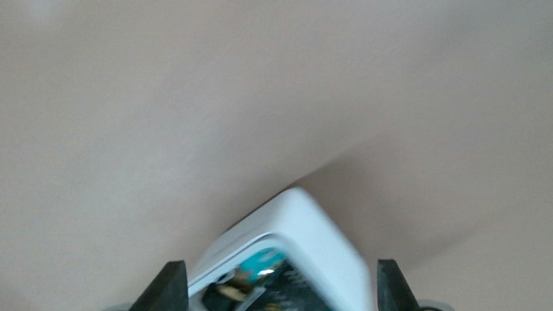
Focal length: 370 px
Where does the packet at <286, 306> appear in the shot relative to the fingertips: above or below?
below
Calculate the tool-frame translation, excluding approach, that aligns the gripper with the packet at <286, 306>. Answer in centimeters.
0.6 cm to the left, 12.2 cm down
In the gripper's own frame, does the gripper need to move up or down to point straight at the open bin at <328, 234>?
down
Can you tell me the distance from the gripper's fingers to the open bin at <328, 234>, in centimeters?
22.8 cm
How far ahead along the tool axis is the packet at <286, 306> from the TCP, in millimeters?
168 mm
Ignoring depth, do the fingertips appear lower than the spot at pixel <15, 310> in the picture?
no
